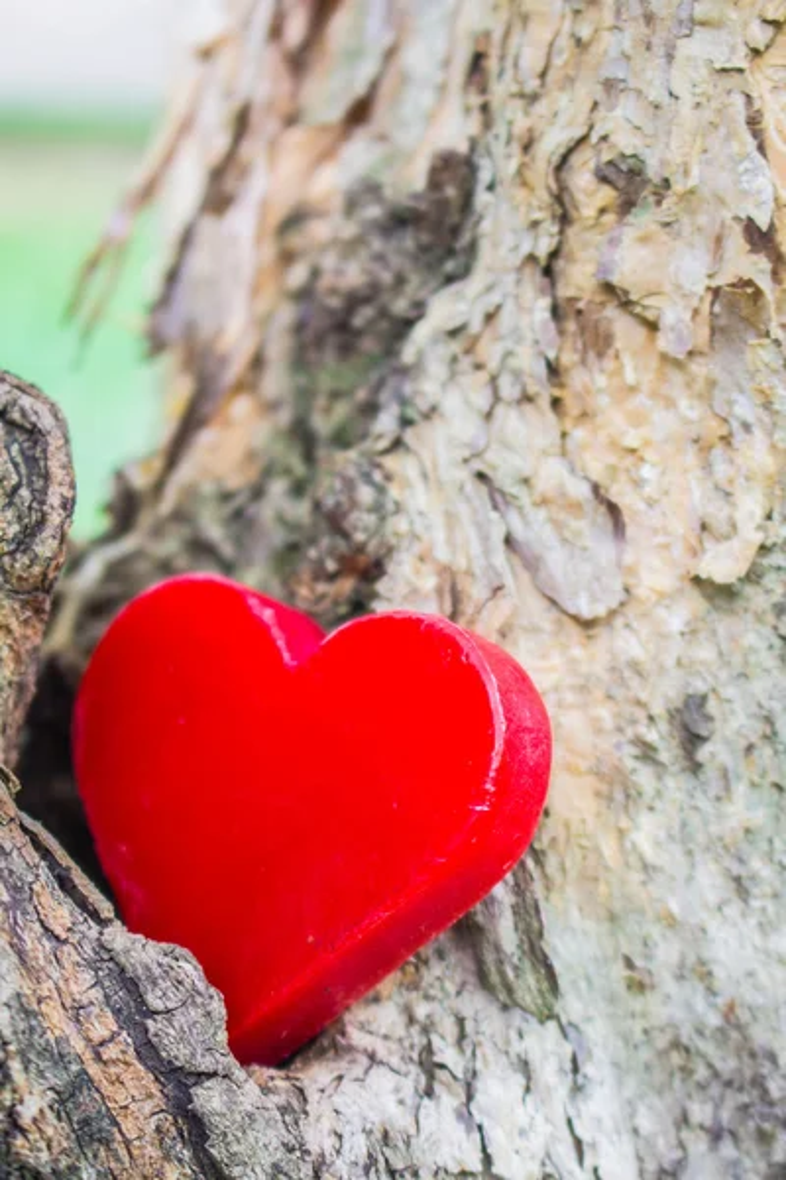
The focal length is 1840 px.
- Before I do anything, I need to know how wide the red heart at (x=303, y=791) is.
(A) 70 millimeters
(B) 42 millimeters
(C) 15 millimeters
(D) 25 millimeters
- A
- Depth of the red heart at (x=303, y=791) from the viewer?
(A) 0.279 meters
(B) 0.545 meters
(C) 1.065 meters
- A
